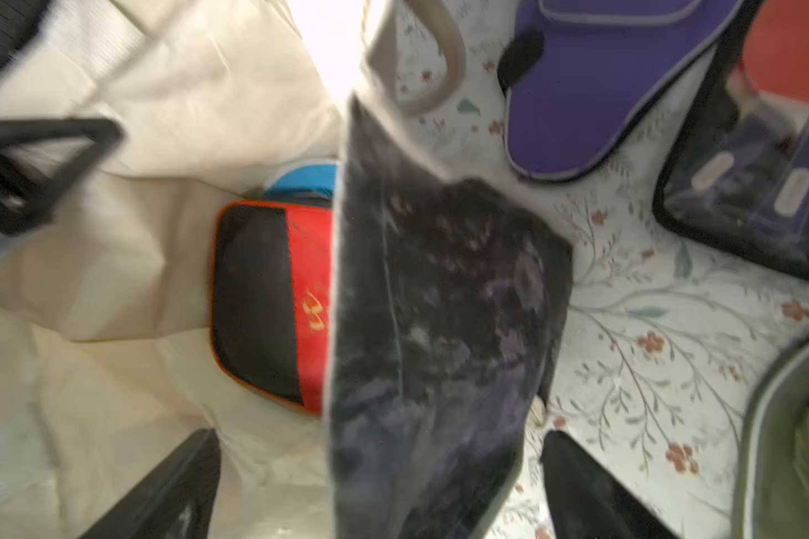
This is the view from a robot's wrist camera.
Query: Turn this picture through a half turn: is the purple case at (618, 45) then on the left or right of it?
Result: left
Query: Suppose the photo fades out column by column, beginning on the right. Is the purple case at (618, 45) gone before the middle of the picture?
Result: yes
